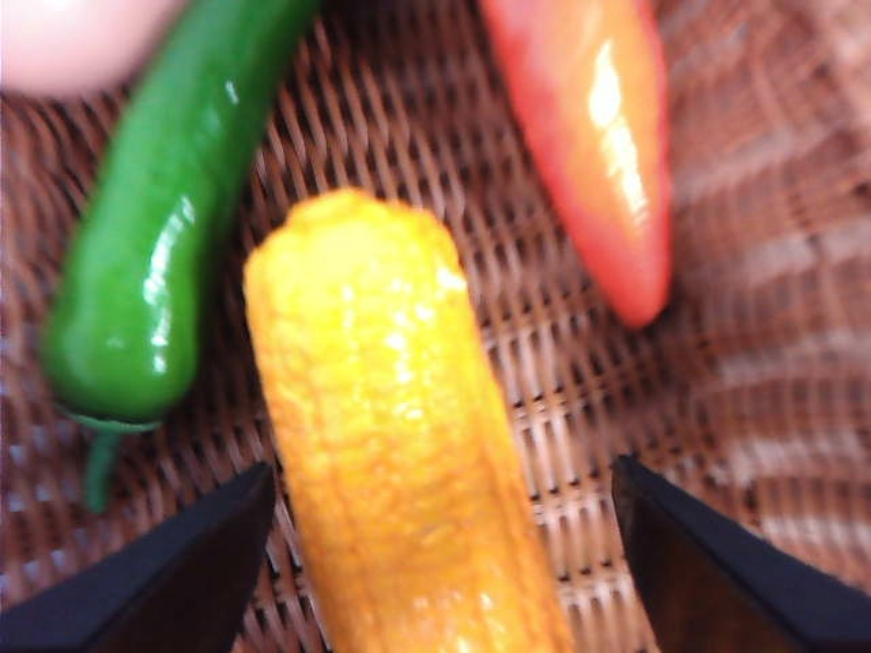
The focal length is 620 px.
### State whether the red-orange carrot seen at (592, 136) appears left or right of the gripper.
Right

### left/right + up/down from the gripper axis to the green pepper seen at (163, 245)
Left 60 mm and up 41 mm

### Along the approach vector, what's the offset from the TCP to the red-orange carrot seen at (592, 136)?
Approx. 35 mm

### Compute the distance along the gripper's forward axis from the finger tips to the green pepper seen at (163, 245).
Approx. 23 mm

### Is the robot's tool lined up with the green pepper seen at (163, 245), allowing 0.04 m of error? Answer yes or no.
No

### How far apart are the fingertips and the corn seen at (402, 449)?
Approx. 18 mm

